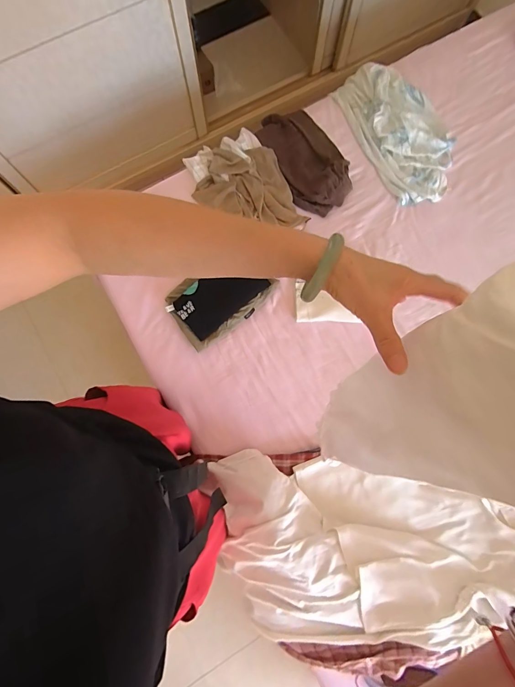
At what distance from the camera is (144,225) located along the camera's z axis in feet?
0.88

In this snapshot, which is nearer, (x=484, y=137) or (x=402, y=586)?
(x=402, y=586)

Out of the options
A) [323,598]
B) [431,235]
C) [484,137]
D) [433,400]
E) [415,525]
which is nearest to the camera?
[433,400]

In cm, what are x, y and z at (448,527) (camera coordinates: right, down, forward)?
(45.1, 43.4, 78.1)

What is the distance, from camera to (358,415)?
0.42m

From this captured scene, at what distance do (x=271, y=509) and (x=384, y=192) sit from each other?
92.6 centimetres

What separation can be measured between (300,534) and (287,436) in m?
0.22

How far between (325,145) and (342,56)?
34.01 inches

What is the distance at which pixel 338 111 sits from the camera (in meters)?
1.06

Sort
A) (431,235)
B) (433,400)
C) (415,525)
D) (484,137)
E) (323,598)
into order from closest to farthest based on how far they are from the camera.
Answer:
(433,400), (323,598), (415,525), (431,235), (484,137)

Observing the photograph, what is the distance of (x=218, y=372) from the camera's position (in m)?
0.89

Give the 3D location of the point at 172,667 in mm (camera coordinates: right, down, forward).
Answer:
(-284, 1082, 1104)

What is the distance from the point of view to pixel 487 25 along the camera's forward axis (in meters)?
1.14

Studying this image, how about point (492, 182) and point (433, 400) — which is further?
point (492, 182)

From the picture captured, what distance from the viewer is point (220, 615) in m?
1.15

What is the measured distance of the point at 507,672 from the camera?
0.18 metres

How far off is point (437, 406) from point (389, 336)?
0.07 metres

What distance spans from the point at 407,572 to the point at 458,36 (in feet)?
5.38

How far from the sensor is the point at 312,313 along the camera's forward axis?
926 mm

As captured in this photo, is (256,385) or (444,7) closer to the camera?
(256,385)

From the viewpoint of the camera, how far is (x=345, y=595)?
2.245 feet

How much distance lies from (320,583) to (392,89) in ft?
4.56

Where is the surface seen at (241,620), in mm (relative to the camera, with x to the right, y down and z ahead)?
(-56, 961, 1149)
